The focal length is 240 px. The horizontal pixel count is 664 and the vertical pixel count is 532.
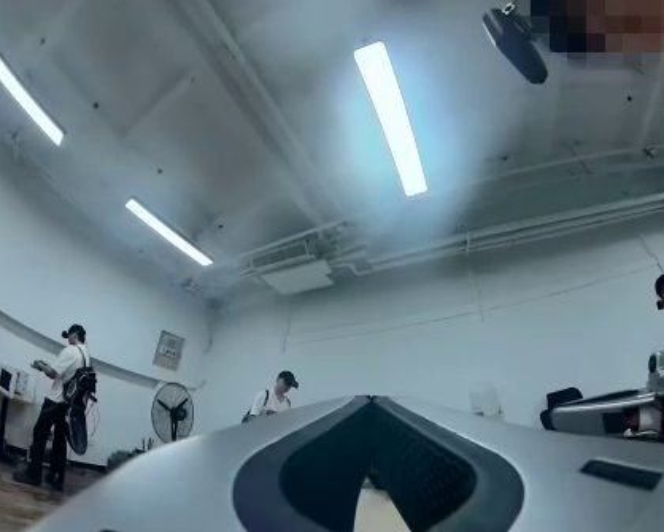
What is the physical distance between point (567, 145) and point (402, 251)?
8.830ft

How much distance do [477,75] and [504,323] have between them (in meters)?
2.61

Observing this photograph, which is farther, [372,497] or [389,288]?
[389,288]

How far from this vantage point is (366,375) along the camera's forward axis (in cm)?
260.8

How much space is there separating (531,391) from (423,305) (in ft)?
5.04

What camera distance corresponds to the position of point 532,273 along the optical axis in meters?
2.21

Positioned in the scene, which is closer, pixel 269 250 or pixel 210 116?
pixel 210 116

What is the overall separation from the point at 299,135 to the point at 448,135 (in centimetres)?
163.5

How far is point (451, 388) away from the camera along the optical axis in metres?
2.08

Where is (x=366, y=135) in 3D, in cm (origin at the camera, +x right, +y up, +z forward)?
(31.2, 134.2, 228.1)

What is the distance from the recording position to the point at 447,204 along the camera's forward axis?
2.88 m

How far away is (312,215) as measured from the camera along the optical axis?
2.88 metres

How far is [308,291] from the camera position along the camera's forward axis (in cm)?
372.7

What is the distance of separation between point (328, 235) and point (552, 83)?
3.19 meters

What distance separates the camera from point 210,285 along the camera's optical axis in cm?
388.6

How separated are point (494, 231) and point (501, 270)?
0.63 metres

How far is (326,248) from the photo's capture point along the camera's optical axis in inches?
123.40

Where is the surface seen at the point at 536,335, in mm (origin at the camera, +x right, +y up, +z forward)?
(2111, -734, 1880)

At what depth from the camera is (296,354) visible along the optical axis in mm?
3214

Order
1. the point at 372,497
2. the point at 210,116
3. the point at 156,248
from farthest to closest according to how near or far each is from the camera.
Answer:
1. the point at 156,248
2. the point at 210,116
3. the point at 372,497

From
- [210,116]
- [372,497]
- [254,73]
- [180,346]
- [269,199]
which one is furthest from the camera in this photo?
[180,346]

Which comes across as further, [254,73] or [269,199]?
[269,199]

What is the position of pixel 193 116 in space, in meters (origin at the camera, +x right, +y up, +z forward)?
(-1.427, 1.472, 2.095)
